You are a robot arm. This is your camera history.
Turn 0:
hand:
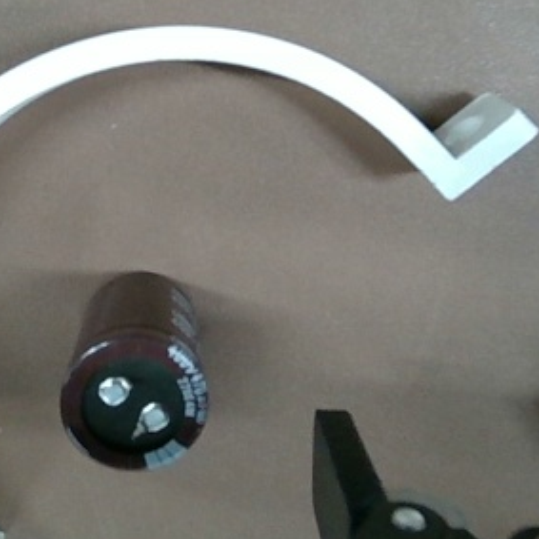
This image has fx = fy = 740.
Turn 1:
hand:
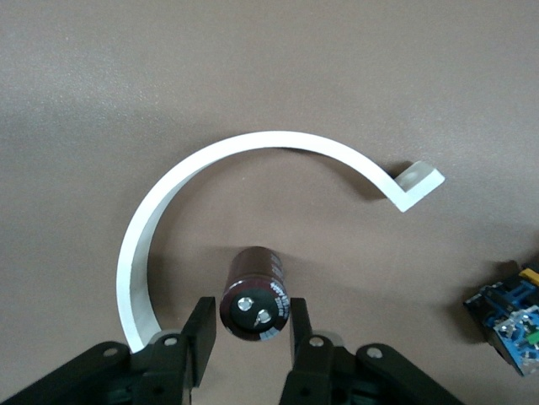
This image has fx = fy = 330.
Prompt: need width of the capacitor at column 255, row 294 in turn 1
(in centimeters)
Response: 2.9cm.

